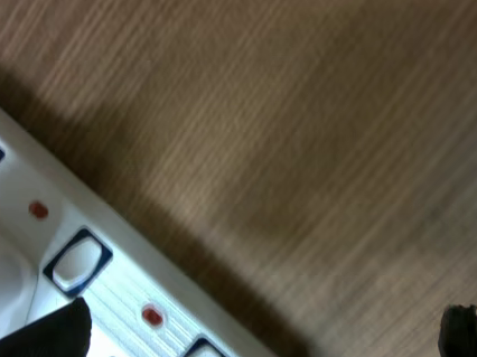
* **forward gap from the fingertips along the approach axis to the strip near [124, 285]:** 2cm
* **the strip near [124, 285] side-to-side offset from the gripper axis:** 5cm left
